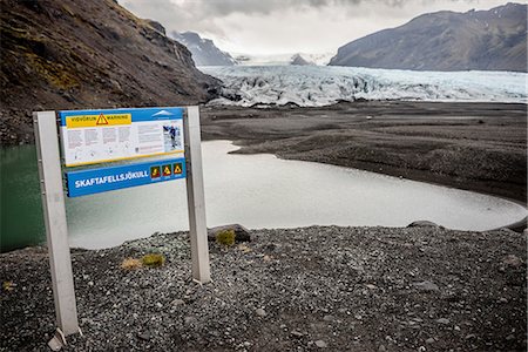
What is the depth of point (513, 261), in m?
7.06
